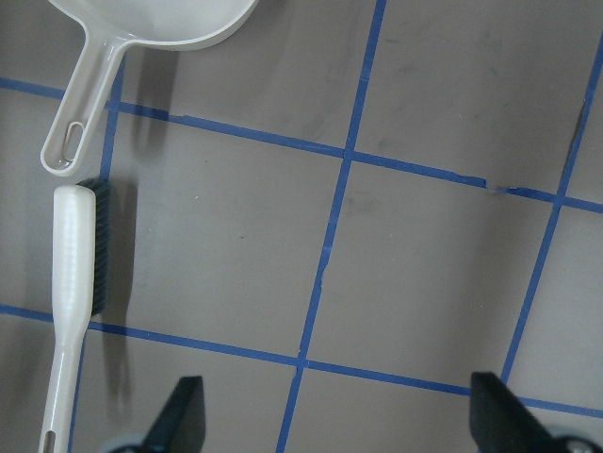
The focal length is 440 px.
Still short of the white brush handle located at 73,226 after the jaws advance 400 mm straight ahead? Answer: no
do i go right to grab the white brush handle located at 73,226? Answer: no
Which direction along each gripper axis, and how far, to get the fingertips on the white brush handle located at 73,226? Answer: 226 mm left, 36 mm up and 249 mm forward
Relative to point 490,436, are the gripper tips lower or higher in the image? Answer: higher
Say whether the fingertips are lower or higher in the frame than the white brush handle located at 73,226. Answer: lower
